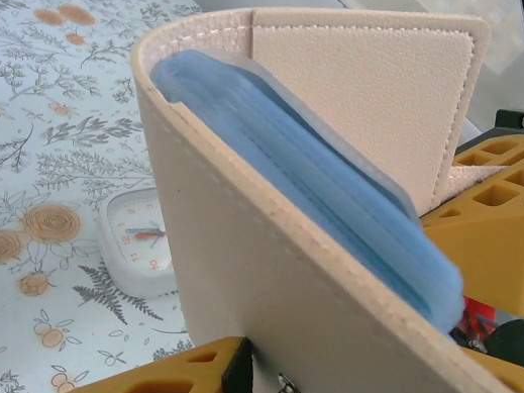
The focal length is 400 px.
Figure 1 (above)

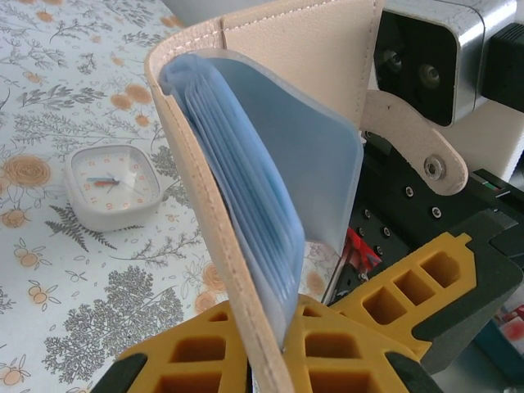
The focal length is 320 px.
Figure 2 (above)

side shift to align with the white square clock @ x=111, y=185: 6 in left
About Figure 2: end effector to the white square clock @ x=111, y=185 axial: 10 in
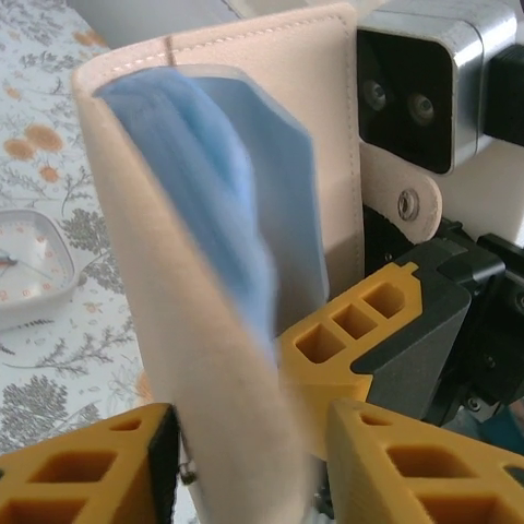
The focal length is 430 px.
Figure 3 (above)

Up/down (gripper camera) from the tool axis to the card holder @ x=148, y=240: Up
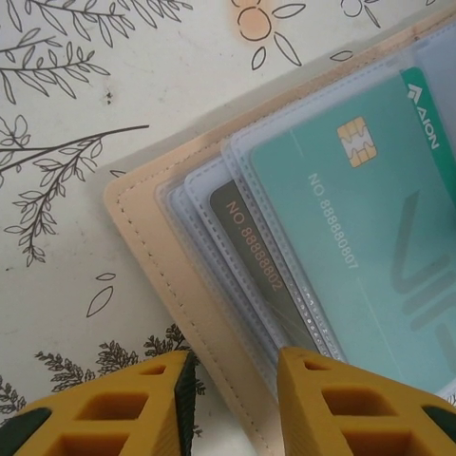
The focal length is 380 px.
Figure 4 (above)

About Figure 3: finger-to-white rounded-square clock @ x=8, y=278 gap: 12 in
